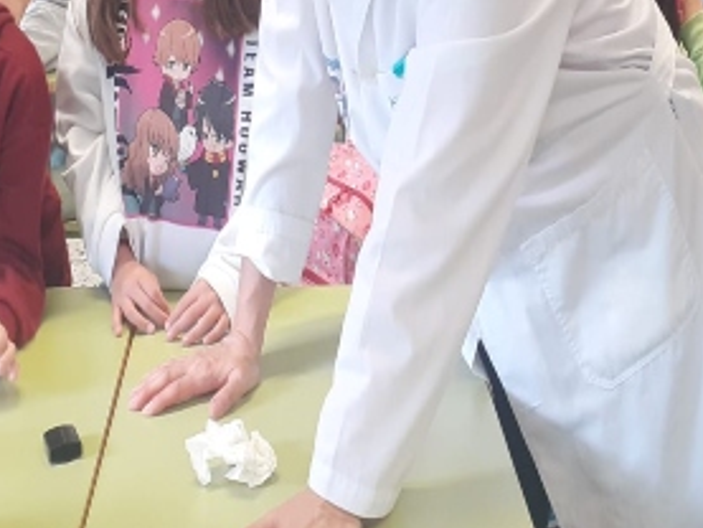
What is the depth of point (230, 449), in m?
1.335
